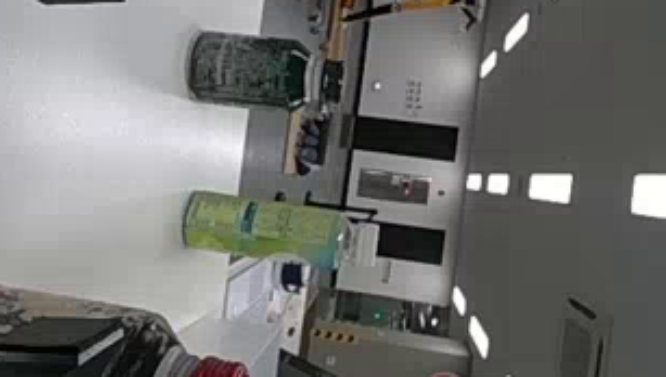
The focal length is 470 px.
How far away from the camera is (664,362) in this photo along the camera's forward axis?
273.7 centimetres

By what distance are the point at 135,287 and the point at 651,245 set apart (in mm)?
3483

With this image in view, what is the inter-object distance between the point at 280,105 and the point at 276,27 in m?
3.43

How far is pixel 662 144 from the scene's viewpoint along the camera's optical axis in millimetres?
3049

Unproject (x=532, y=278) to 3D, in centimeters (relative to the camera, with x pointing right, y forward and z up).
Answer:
(226.8, 532.3, -102.0)

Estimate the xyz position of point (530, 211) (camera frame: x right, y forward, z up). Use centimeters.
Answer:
(242.8, 572.0, -27.7)

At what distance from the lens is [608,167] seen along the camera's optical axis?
3.80 meters

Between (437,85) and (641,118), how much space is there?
23.776 ft

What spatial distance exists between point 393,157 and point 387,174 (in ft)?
1.39

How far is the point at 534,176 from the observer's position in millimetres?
5739

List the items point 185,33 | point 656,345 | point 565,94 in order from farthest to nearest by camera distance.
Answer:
point 565,94 → point 656,345 → point 185,33

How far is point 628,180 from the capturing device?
345.8 centimetres

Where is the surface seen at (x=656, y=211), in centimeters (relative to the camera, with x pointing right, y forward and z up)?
(206.7, 293.7, -14.6)

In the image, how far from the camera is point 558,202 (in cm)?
481.9

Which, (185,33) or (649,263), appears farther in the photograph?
(649,263)

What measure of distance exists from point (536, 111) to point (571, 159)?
1.64 metres

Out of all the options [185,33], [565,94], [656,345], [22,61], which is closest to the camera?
[22,61]

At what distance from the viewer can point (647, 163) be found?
321.8 centimetres

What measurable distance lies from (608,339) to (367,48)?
8.48 m

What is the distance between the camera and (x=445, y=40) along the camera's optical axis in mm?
10332

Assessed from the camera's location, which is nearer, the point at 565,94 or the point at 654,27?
the point at 654,27

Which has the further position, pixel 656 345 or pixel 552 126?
pixel 552 126

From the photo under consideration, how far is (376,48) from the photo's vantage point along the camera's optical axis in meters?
10.58
